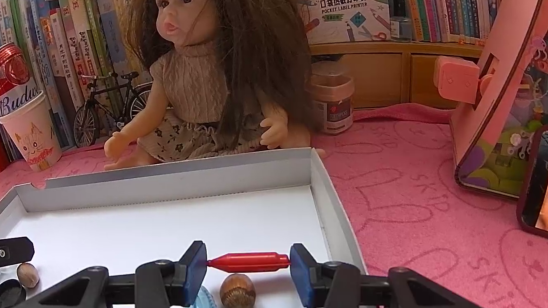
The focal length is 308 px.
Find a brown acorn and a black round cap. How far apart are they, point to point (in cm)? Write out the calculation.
Brown acorn: at (238, 291), depth ≈ 15.2 cm
Black round cap: at (8, 294), depth ≈ 16.2 cm
Gap in the image plane ≈ 17.3 cm
Depth gap = 16.2 - 15.2 = 1.0 cm
Total distance = sqrt(gap in the image plane^2 + depth gap^2) = sqrt(17.3^2 + 1.0^2) = 17.3 cm
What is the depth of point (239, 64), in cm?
25.8
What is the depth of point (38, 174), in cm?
35.7
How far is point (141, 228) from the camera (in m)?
0.23
